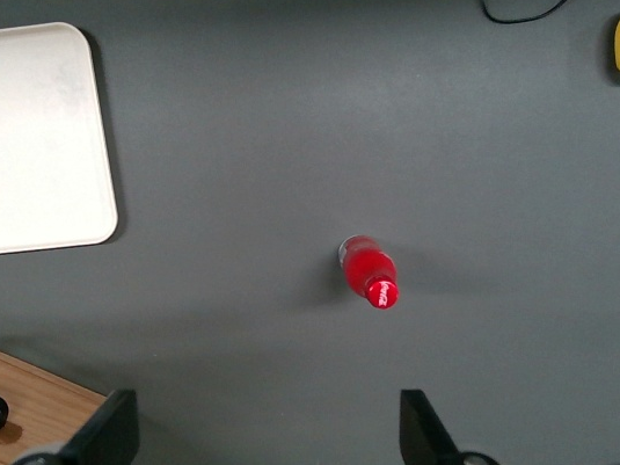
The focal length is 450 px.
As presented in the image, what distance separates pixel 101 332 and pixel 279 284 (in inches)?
9.86

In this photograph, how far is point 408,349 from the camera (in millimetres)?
601

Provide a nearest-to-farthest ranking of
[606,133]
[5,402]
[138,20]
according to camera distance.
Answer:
[5,402] → [138,20] → [606,133]

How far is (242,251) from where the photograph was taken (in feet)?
1.885

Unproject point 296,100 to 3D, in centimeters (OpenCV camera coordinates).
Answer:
(-1.7, -16.1, 54.9)

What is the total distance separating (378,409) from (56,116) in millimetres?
569

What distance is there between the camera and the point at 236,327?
589mm

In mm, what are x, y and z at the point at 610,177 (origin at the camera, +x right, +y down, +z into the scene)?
(377, -68, 575)

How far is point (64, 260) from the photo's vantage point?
56.9 centimetres

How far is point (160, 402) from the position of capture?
1.973 feet

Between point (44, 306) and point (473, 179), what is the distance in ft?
1.916

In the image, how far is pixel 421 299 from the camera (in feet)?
1.941

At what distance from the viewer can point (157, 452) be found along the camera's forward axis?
2.007ft

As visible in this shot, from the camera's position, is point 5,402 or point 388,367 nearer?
point 5,402

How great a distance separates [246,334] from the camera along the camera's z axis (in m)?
0.590

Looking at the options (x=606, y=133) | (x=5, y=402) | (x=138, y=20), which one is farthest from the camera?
(x=606, y=133)

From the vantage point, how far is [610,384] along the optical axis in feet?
2.029

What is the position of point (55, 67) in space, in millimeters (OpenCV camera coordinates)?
(-310, -200, 532)

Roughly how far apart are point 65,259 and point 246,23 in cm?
37.6

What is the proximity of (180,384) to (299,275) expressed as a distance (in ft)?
0.736

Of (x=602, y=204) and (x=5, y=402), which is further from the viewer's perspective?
(x=602, y=204)

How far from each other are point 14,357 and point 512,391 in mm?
686

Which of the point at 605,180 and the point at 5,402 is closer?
the point at 5,402
